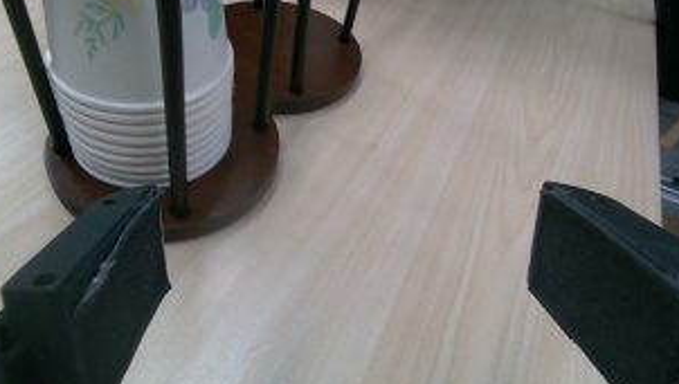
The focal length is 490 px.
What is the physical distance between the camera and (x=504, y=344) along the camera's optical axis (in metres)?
0.200

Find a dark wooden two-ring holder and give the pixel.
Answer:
(320, 57)

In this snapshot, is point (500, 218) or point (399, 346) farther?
point (500, 218)

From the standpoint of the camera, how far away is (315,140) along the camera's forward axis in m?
0.259

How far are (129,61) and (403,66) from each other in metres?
0.200

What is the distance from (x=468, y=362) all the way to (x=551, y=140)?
0.519ft

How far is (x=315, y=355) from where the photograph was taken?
182 mm

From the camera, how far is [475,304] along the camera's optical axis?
0.210m

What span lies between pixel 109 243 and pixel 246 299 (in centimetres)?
12.2

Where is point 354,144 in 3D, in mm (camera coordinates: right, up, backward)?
(7, 25, -261)

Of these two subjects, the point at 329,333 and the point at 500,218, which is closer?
the point at 329,333

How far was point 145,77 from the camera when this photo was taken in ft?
0.535

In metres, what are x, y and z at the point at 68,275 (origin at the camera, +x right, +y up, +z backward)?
(-0.037, -0.011, -0.064)

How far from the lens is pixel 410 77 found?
1.026 ft

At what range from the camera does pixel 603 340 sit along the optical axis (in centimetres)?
8.1

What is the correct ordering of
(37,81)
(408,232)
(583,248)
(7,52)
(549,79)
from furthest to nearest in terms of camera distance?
(549,79) → (7,52) → (408,232) → (37,81) → (583,248)

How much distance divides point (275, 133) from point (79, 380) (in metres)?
0.185

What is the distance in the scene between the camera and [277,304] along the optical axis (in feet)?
0.631
